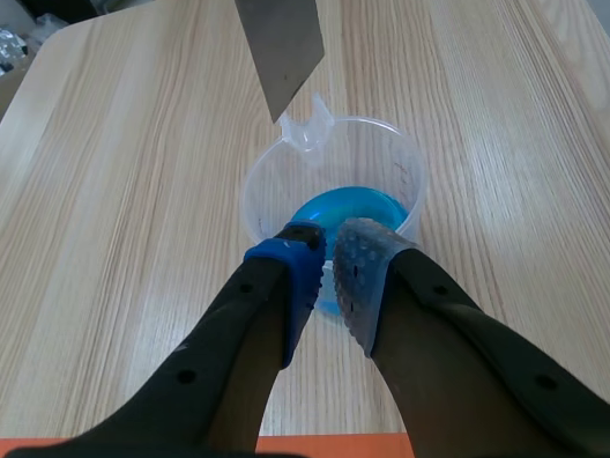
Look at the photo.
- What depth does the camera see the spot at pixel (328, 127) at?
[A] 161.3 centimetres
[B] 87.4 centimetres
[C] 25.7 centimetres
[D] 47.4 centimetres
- C
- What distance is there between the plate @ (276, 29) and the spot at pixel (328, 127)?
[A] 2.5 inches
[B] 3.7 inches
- B
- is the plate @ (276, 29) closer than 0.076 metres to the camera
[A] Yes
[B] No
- B
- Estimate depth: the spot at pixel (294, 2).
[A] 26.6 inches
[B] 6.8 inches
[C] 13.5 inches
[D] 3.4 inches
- B
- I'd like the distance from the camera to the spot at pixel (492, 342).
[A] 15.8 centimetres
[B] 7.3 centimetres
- B
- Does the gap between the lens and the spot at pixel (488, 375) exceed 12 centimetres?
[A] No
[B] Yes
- A
